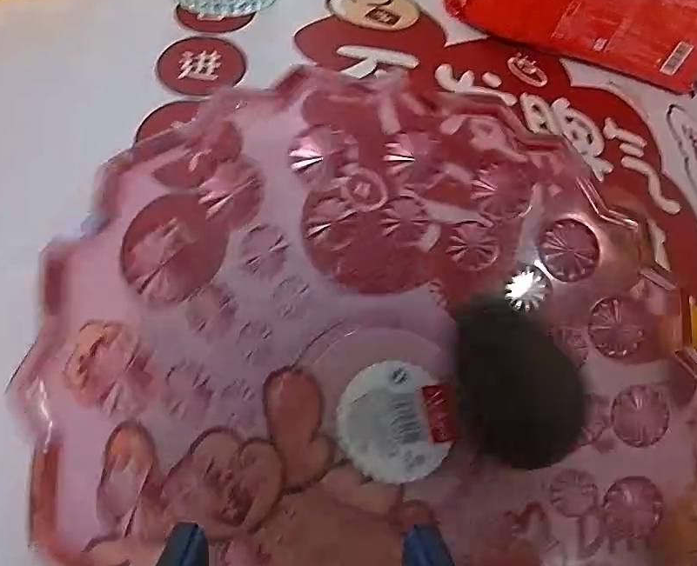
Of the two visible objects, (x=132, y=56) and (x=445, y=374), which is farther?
(x=132, y=56)

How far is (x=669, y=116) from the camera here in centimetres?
44.6

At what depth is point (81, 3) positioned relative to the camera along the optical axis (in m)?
0.326

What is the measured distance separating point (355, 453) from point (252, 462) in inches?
1.73

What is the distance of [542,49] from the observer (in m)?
0.418

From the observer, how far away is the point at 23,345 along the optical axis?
0.680 feet

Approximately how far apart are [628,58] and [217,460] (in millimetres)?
478

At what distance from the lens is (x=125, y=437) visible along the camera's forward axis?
0.532 ft

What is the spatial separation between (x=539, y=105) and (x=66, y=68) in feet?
1.076

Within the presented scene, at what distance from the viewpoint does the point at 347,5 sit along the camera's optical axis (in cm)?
37.8

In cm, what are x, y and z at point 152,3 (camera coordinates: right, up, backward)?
(-13.3, 21.2, -33.6)

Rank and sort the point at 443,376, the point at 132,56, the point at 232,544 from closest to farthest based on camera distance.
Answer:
the point at 232,544 → the point at 443,376 → the point at 132,56

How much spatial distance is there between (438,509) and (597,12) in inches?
15.81

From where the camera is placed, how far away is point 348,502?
0.683 ft

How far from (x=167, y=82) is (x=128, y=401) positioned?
21.3 centimetres

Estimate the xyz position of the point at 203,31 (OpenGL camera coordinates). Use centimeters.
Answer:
(-9.2, 17.6, -32.8)

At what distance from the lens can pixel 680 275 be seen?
13.31 inches

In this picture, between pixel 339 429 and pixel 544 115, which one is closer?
pixel 339 429

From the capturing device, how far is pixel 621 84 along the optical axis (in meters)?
0.440

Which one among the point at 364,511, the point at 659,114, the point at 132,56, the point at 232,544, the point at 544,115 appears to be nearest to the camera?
the point at 232,544

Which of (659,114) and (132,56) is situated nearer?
(132,56)

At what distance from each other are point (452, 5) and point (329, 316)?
32.1cm

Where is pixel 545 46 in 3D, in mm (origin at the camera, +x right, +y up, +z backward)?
(168, 210, -407)
